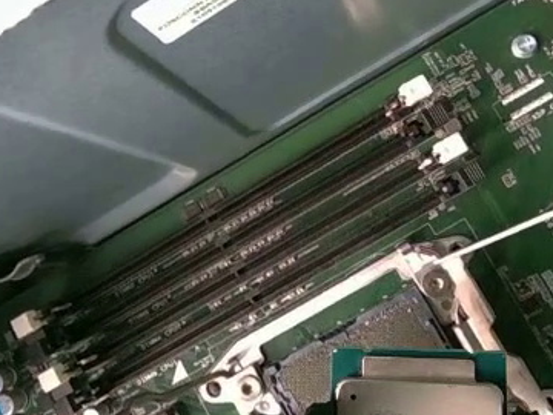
The spot at (x=446, y=156) vs the spot at (x=105, y=86), which is nearer the lens?
the spot at (x=105, y=86)
distance from the spot at (x=105, y=86) to the spot at (x=243, y=123)? Roughly is fine.
approx. 3 inches
Can you tell how far the spot at (x=245, y=134) is from the camera? Roughly is fine.
approx. 8 inches
